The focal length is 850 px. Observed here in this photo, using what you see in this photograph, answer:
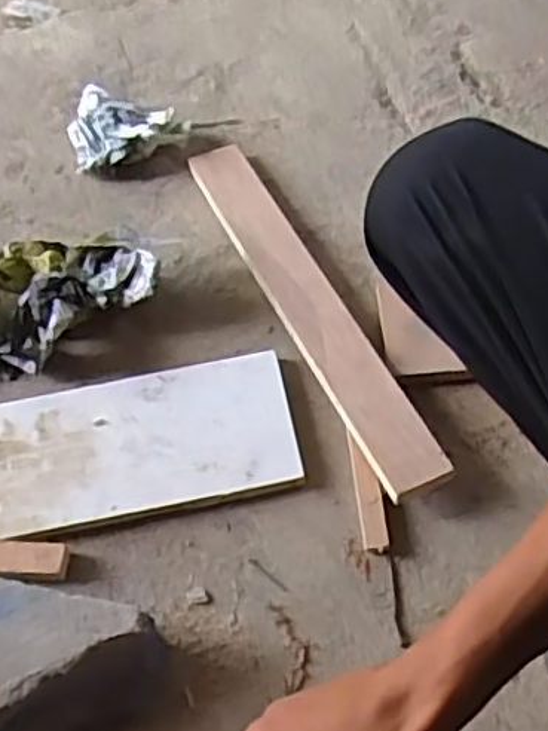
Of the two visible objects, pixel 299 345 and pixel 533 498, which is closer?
pixel 533 498

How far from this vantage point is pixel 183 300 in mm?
871

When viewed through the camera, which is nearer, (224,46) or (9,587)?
(9,587)

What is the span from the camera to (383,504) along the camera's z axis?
0.706 metres

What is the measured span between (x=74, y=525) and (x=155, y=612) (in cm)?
10.3

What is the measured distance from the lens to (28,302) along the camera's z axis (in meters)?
0.808

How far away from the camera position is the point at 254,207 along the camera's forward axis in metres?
0.908

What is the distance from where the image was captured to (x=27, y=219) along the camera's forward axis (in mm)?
931

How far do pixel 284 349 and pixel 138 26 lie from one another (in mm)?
530

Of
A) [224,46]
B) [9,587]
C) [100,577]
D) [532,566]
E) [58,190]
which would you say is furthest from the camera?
[224,46]

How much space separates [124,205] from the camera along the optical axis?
93.7 centimetres

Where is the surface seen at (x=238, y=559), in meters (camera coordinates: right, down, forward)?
(-0.030, 0.165, 0.709)

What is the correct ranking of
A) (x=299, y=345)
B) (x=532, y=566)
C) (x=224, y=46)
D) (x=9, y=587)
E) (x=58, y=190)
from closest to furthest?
(x=532, y=566) < (x=9, y=587) < (x=299, y=345) < (x=58, y=190) < (x=224, y=46)

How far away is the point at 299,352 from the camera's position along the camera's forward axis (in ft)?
2.660

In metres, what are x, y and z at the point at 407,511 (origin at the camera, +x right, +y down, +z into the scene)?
(0.115, 0.126, 0.711)

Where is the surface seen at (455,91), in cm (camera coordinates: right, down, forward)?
(21.2, -31.5, 100.1)

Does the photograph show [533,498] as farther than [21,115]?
No

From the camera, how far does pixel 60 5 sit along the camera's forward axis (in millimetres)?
1185

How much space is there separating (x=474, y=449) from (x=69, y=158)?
54.9cm

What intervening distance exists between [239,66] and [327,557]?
0.639 meters

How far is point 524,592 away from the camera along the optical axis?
345 millimetres

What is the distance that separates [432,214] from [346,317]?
319mm

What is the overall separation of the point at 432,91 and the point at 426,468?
504 millimetres
